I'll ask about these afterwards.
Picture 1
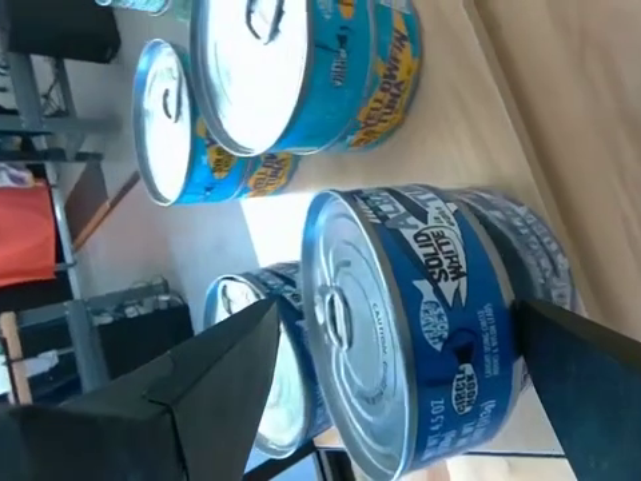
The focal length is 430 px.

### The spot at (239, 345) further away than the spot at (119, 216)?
Nope

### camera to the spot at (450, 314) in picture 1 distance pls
10.2 cm

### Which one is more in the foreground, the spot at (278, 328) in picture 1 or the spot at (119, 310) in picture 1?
The spot at (278, 328) in picture 1

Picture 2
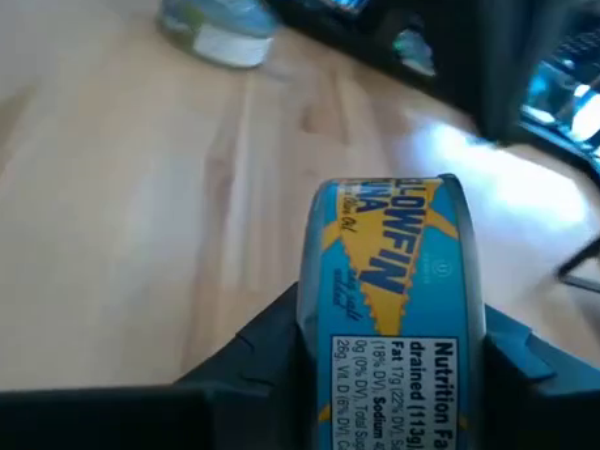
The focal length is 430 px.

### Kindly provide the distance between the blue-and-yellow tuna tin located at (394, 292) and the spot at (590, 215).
51.5 cm

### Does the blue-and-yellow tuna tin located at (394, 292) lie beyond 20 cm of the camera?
Nope

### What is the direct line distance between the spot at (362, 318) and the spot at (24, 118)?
20.4 cm

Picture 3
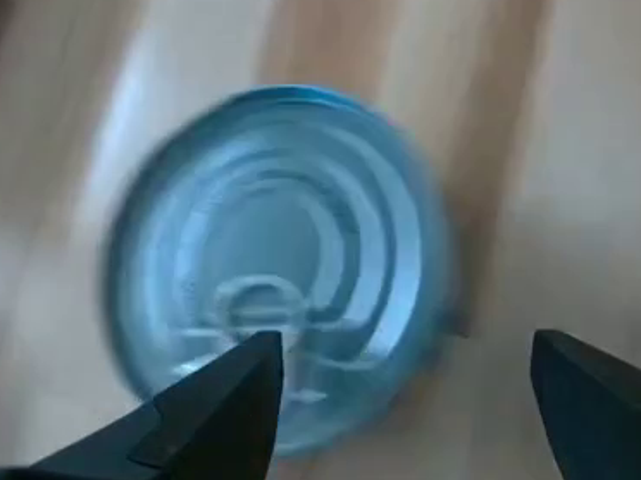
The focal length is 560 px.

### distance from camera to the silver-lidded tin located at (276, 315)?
12.3 cm

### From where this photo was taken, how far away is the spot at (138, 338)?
13.2 cm

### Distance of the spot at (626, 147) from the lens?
13.4 cm

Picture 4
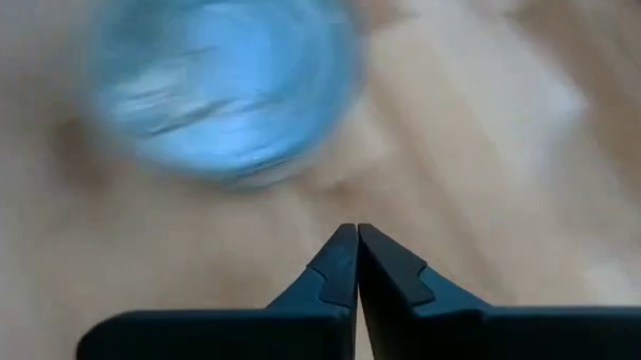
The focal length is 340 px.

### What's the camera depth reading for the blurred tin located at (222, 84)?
13.6 cm

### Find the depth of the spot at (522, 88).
15.7 cm

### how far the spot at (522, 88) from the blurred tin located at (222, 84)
13.6 cm

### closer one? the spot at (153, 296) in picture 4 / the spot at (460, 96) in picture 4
The spot at (153, 296) in picture 4

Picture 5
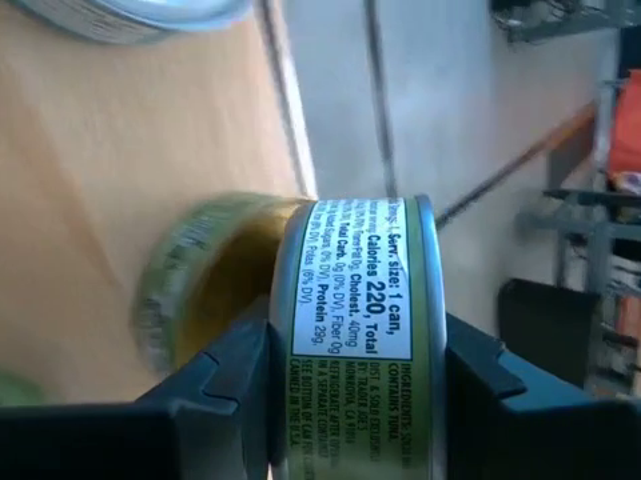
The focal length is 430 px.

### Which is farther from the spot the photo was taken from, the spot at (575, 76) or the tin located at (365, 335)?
The spot at (575, 76)

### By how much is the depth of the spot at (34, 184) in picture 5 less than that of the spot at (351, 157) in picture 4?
2.6 cm

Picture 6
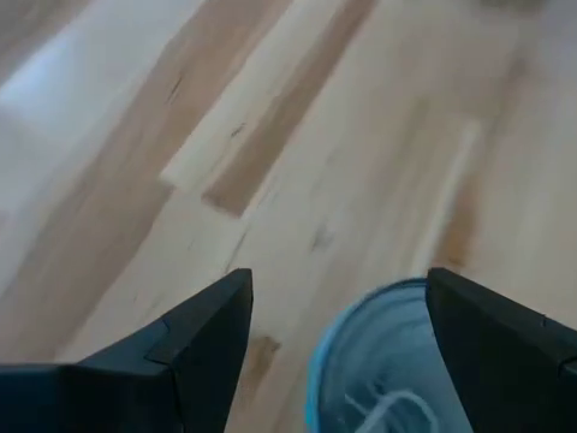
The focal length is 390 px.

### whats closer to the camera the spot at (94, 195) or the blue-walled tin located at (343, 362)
The blue-walled tin located at (343, 362)

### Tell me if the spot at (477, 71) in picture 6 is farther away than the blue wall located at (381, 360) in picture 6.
Yep

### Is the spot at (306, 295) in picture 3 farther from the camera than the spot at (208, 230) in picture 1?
Nope

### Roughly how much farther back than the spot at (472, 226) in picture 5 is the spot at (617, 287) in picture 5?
46.1 cm

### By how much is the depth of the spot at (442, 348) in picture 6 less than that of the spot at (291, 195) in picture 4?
4.2 cm

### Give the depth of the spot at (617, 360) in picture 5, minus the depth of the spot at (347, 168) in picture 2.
286.4 cm

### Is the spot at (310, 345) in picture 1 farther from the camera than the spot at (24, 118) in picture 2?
Nope

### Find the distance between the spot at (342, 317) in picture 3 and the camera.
11.9 cm

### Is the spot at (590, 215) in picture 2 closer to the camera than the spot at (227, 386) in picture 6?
Nope

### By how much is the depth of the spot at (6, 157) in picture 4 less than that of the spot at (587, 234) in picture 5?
277.2 cm

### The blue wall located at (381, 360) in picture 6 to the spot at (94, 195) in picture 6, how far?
14.7 cm

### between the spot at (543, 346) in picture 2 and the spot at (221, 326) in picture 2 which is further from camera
The spot at (221, 326) in picture 2

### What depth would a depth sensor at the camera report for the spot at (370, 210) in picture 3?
12.2 cm

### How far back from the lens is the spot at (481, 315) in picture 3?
13.7 cm

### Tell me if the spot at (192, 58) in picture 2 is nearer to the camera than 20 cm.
Nope

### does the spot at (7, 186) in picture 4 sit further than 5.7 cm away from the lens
Yep

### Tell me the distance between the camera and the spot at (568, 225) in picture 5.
293.2 cm

